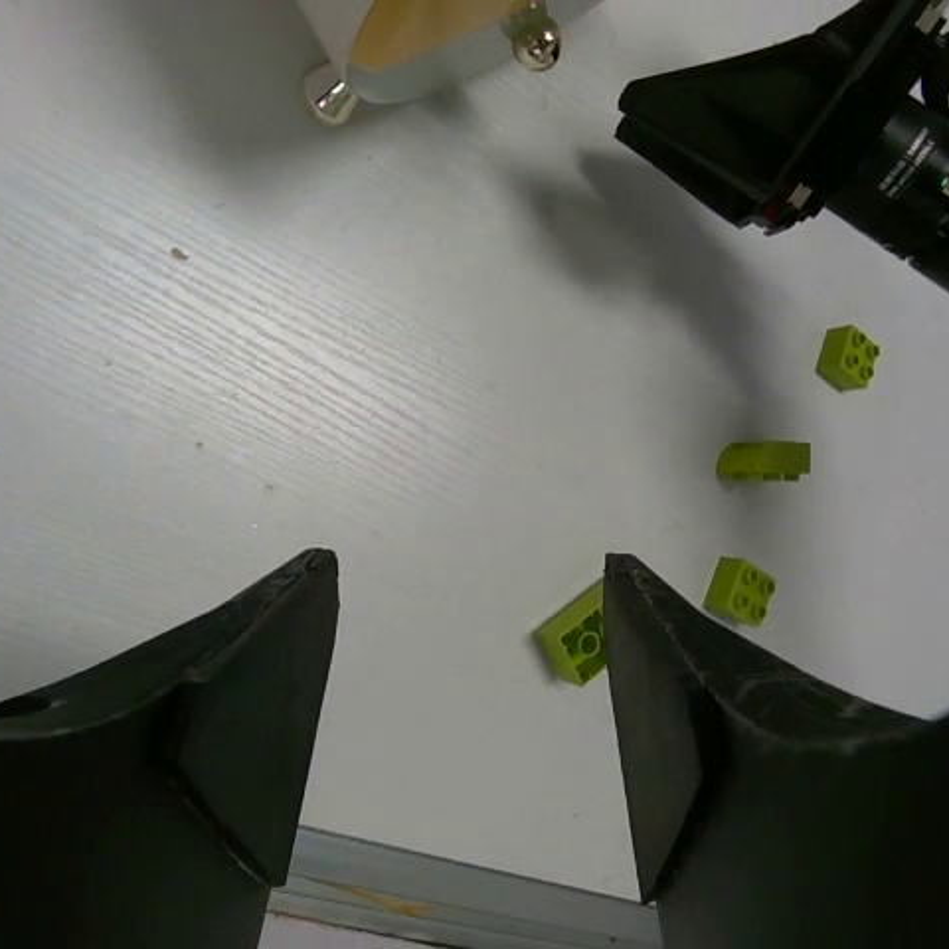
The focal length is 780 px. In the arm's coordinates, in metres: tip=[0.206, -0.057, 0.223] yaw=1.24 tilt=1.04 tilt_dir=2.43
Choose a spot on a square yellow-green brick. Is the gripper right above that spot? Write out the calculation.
Square yellow-green brick: pixel (740, 592)
Going straight down, the gripper lands at: (219, 540)
Error right in the picture ≈ 0.292 m
Error up in the picture ≈ -0.034 m
Picture right, in the arm's axes = (cos(yaw), sin(yaw)) = (cos(1.24), sin(1.24)) = (0.325, 0.946)
Picture up, in the arm's axes = (-sin(yaw), cos(yaw)) = (-0.946, 0.325)
Move = error right × picture right + error up × picture up = 0.292 × (0.325, 0.946) + (-0.034) × (-0.946, 0.325) = (0.127, 0.265) m
New position = tip + move = (0.206, -0.057) + (0.127, 0.265) = (0.333, 0.208) m
Length of the move = √(0.127² + 0.265²) = 0.294 m
Lined up (within 0.02 m)? 0.294 ≥ 0.02, so no
